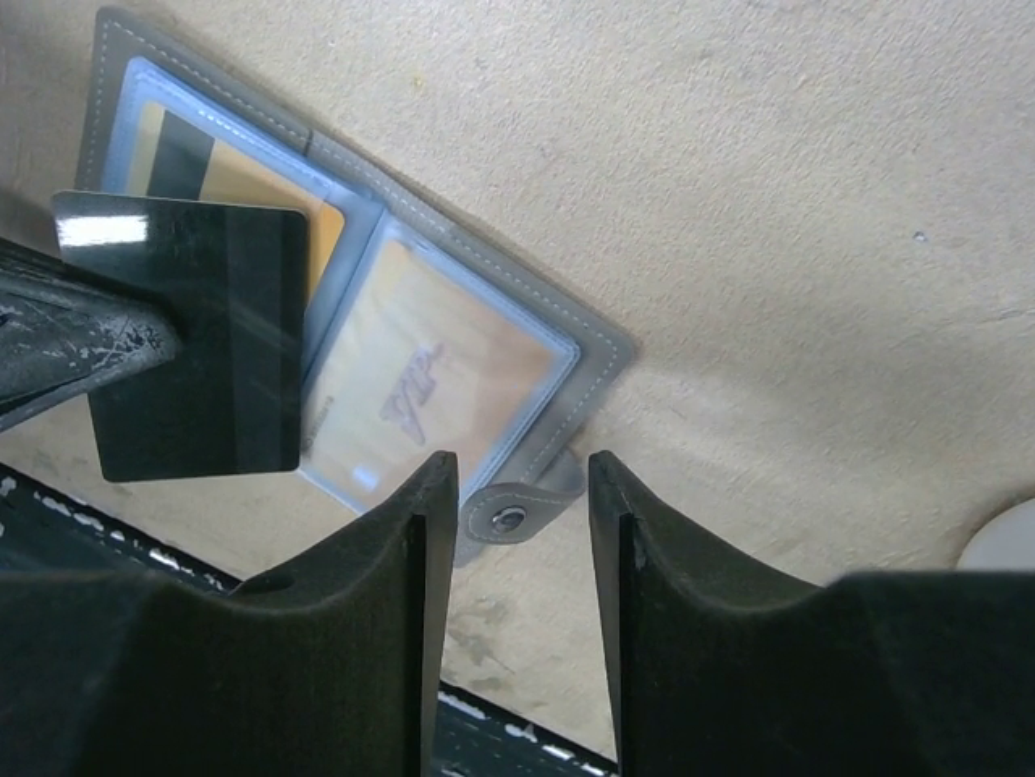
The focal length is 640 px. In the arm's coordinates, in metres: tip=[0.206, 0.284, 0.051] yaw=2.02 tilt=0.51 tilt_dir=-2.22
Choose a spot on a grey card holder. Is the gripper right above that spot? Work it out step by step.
Grey card holder: at (540, 478)
Going straight down, the gripper lands at: (554, 403)
Gap right in the picture ≈ -0.005 m
Gap up in the picture ≈ -0.028 m
Picture right, in the arm's axes = (cos(yaw), sin(yaw)) = (cos(2.02), sin(2.02)) = (-0.434, 0.901)
Picture up, in the arm's axes = (-sin(yaw), cos(yaw)) = (-0.901, -0.434)
Move = gap right × picture right + gap up × picture up = -0.005 × (-0.434, 0.901) + (-0.028) × (-0.901, -0.434) = (0.027, 0.008) m
Target = tip + move = (0.206, 0.284) + (0.027, 0.008) = (0.233, 0.292) m
Distance to move = √(0.027² + 0.008²) = 0.028 m
Lined up (within 0.02 m)? 0.028 ≥ 0.02, so no
